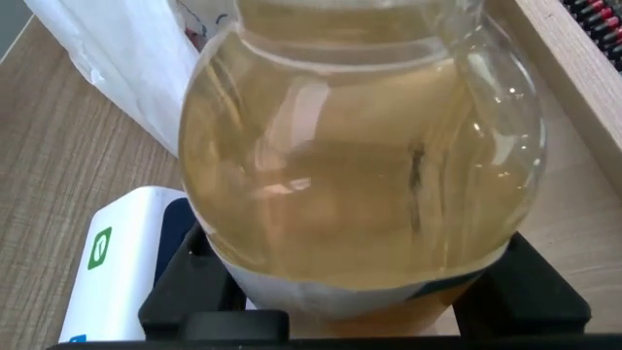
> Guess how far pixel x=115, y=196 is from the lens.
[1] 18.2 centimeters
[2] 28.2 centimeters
1
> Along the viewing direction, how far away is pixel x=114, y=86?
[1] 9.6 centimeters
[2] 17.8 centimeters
2
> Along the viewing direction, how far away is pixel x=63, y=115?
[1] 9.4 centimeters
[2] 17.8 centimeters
2
